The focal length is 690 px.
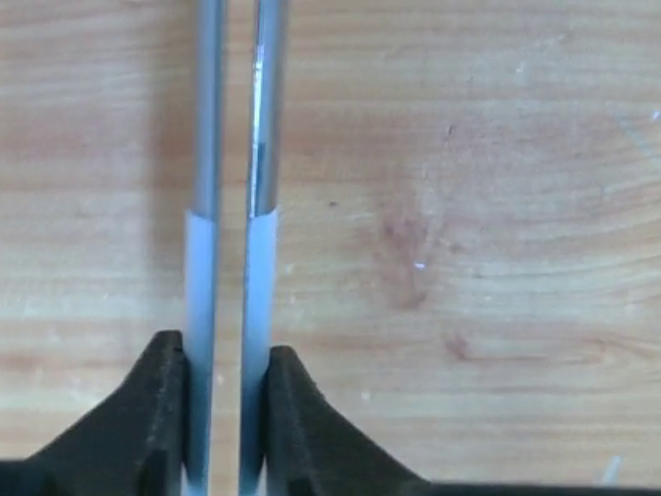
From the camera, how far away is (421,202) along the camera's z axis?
0.539 ft

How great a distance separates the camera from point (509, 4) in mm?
148

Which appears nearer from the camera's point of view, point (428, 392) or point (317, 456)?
point (317, 456)

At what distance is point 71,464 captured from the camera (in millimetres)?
75

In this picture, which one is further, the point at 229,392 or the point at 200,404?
the point at 229,392

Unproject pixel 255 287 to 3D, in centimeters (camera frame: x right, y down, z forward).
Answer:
(-1.8, 0.9, 16.2)

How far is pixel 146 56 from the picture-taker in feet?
0.474

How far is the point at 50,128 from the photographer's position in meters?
0.148

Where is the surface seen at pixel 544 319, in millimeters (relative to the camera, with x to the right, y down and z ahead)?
(53, 18, 181)

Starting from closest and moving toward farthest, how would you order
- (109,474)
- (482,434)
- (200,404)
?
(109,474) < (200,404) < (482,434)

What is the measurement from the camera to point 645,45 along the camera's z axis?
0.154m

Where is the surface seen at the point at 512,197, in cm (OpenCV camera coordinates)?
(4.1, -1.1, 16.6)

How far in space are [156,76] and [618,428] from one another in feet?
0.501

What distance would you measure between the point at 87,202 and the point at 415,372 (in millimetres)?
94

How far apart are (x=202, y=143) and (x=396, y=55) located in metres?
0.045

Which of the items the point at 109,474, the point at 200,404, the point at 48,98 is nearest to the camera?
the point at 109,474

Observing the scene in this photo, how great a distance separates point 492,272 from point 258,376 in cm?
7.4

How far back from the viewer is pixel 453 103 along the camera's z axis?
0.155 m

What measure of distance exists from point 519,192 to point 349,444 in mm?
94

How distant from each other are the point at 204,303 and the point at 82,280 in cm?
3.2

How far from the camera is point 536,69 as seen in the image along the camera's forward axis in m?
0.154

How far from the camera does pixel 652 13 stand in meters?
0.152

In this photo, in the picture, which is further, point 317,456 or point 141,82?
point 141,82
